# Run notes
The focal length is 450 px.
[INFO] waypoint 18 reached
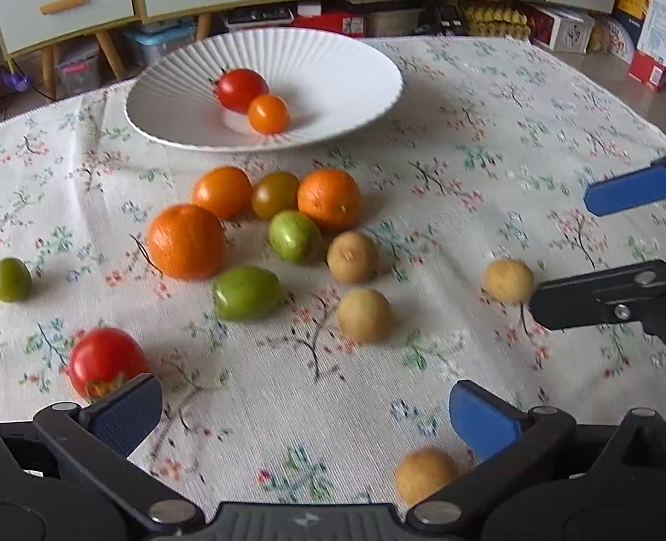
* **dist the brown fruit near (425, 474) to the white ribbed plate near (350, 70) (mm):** 319
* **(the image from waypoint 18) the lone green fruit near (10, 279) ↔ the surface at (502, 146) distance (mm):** 373
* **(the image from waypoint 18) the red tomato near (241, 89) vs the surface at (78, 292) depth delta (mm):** 94
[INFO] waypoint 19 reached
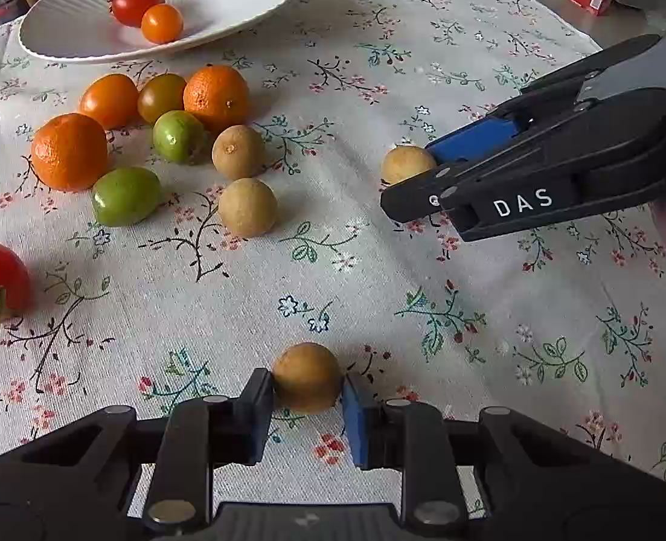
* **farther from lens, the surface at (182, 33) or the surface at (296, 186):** surface at (182, 33)
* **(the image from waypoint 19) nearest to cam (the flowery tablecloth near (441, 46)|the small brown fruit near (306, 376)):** small brown fruit
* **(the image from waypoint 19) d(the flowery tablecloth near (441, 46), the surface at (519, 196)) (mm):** 259
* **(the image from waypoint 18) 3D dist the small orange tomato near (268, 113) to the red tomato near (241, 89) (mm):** 42
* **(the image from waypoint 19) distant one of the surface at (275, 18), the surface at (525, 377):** surface at (275, 18)
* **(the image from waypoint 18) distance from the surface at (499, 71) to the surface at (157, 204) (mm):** 405
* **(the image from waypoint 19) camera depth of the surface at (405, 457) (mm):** 79
